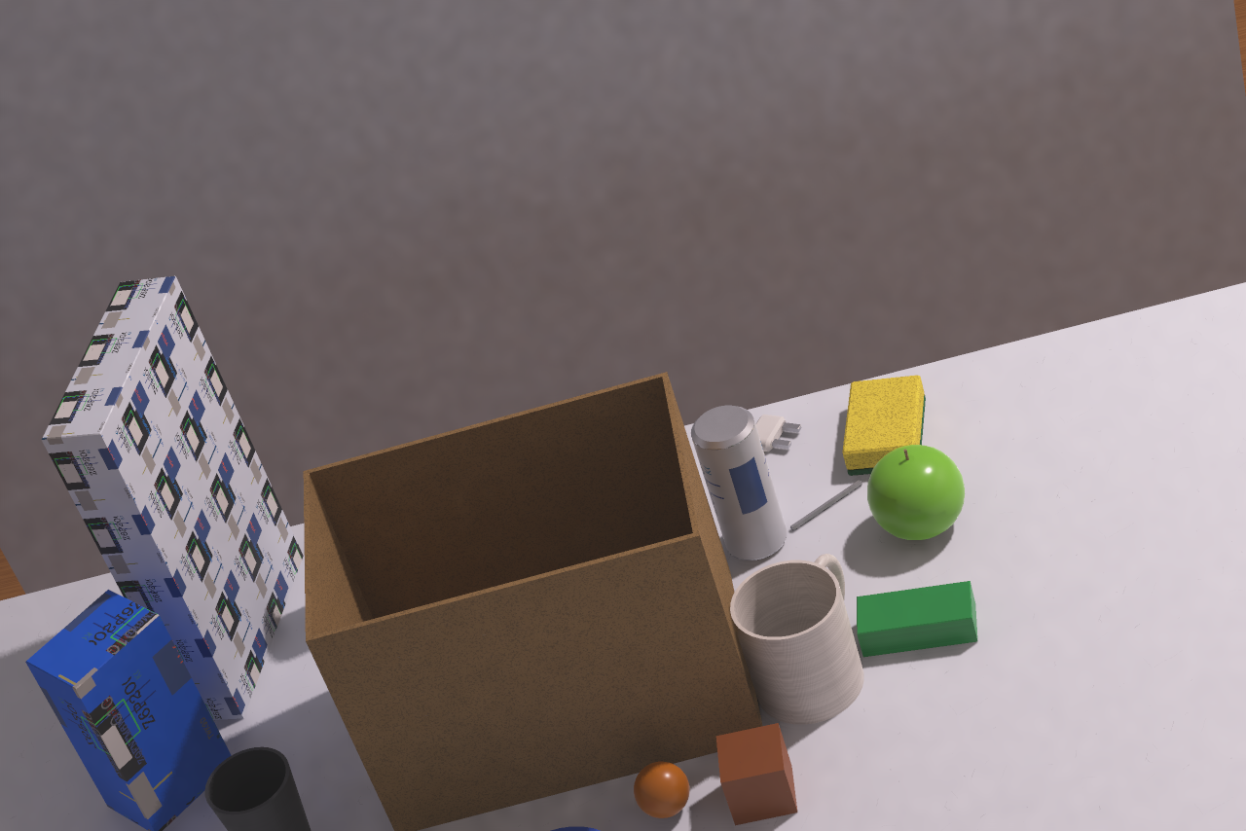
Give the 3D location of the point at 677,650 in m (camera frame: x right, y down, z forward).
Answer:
(0.041, 0.177, 1.943)

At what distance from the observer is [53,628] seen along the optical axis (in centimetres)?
234.0

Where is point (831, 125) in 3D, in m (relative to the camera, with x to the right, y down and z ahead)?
(0.203, -0.282, 2.510)

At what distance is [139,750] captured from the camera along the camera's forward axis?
2.060 metres

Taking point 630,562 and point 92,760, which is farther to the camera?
point 92,760

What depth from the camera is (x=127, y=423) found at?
2026 mm

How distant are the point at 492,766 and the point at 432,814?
0.068 m

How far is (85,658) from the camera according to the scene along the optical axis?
6.622 ft

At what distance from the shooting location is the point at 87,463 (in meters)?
2.008

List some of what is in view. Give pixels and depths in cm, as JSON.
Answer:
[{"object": "ball", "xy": [661, 789], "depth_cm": 194.7}]

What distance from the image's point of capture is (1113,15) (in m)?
2.460

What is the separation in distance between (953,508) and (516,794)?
424 millimetres

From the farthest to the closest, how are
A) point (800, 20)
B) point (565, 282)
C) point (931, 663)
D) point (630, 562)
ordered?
point (565, 282), point (800, 20), point (931, 663), point (630, 562)

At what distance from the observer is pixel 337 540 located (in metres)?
2.091

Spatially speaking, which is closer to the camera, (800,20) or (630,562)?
(630,562)

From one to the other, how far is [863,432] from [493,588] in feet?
1.505

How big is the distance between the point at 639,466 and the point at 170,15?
2.172 feet

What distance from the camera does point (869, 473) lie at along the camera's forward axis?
2.214 meters
